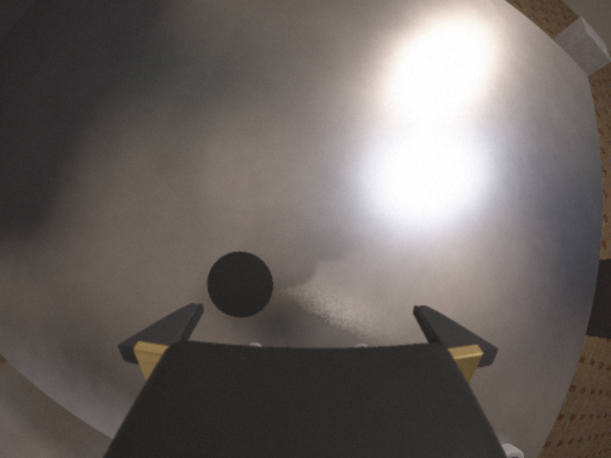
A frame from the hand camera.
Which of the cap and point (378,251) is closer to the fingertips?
the cap
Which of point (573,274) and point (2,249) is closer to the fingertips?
point (2,249)
